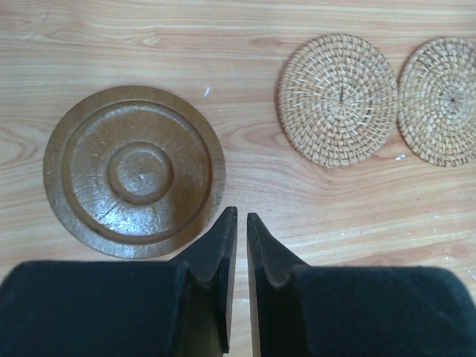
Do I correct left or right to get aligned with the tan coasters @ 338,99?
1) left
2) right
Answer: 2
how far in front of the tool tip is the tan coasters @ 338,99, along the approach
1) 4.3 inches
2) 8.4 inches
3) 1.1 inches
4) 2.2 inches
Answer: 1
